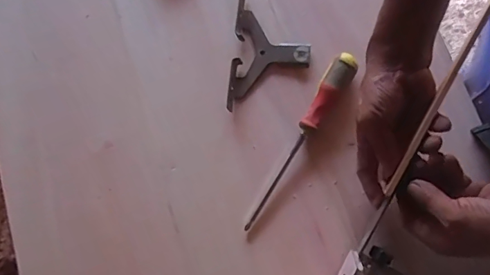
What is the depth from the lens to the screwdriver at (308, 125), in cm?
54.1
